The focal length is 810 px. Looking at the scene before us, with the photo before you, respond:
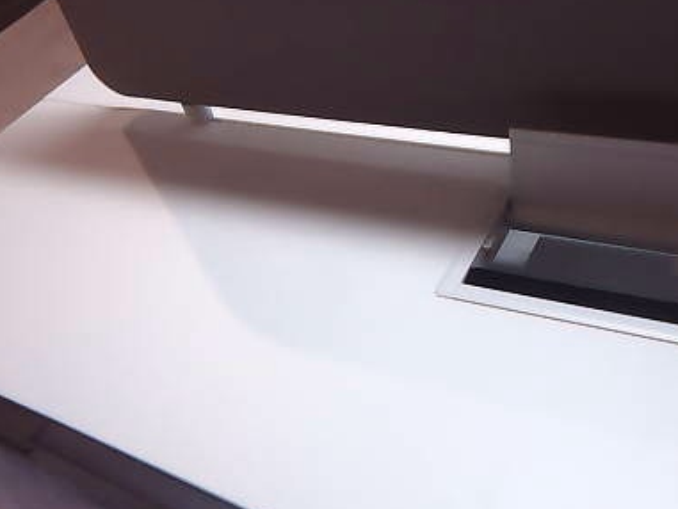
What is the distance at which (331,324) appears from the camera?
52.4 centimetres

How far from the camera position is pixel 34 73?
2.558 meters

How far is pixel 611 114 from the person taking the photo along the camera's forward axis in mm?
515

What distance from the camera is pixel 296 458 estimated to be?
0.446 metres

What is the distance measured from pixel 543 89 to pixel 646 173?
0.283ft

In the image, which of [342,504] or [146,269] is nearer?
[342,504]

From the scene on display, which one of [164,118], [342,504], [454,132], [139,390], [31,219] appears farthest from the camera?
[164,118]

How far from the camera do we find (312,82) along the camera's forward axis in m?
0.635

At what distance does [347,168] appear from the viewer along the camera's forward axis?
662 millimetres

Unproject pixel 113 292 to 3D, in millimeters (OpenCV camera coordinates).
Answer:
(-164, 28, 603)

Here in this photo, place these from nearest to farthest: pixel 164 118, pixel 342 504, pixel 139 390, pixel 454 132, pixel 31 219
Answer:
pixel 342 504 < pixel 139 390 < pixel 454 132 < pixel 31 219 < pixel 164 118

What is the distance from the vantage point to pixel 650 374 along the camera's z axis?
43.5 cm

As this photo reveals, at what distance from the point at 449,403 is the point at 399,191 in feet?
0.713

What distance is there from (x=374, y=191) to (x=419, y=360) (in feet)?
0.612

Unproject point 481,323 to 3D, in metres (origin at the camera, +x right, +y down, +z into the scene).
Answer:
(0.088, 0.042, 0.495)

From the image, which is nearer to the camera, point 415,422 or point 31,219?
point 415,422

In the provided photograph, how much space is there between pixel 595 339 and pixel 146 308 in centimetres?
30.8

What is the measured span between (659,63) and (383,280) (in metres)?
0.217

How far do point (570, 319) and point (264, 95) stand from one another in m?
0.323

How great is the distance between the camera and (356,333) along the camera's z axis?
0.513 m

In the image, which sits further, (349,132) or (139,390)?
(349,132)

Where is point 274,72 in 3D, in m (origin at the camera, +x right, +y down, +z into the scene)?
(-0.049, -0.141, 0.648)

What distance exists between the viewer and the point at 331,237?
23.52 inches
